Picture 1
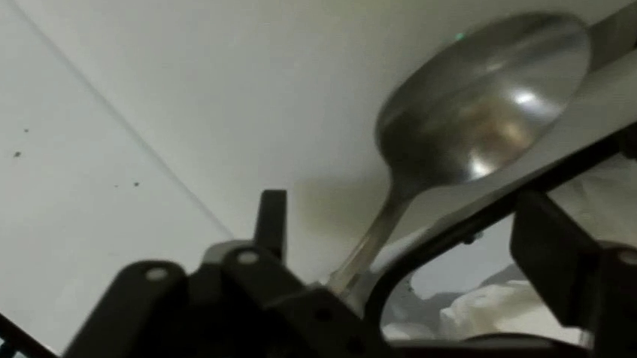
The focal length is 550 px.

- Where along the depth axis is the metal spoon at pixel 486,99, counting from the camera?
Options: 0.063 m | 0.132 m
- 0.132 m
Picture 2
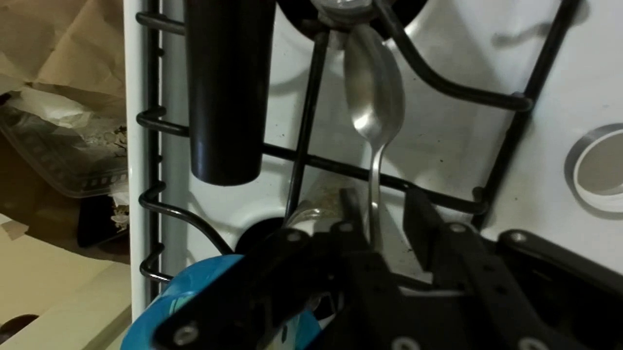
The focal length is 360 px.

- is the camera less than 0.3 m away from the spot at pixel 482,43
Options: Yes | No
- Yes
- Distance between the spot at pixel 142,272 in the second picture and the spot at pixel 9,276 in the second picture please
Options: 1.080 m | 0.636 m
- 0.636 m
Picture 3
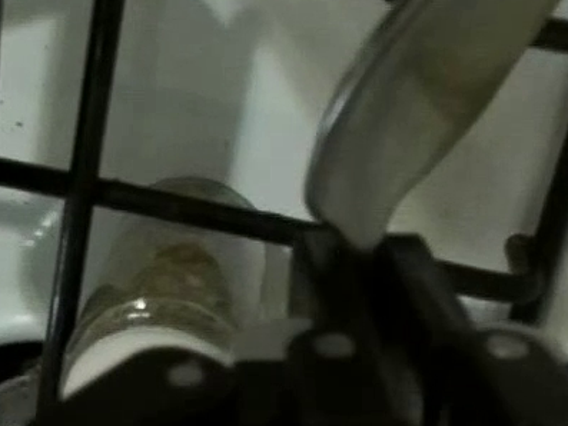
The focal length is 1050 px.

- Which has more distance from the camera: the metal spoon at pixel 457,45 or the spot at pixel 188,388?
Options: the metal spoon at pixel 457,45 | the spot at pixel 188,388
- the metal spoon at pixel 457,45
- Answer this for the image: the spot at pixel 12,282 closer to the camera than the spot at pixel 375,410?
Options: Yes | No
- No
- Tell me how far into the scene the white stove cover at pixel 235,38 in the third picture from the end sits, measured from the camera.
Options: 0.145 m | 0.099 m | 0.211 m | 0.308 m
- 0.145 m
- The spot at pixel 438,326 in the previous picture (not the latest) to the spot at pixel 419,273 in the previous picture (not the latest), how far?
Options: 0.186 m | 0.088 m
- 0.186 m
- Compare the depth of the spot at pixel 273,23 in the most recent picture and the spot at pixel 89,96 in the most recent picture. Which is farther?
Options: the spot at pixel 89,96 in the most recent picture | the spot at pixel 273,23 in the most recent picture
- the spot at pixel 273,23 in the most recent picture
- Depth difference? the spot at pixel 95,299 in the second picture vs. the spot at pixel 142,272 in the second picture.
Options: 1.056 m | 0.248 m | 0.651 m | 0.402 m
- 0.248 m
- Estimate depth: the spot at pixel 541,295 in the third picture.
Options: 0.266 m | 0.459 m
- 0.266 m
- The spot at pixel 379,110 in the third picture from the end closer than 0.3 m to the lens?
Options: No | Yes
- Yes
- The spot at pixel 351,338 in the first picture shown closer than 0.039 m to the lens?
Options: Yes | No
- No
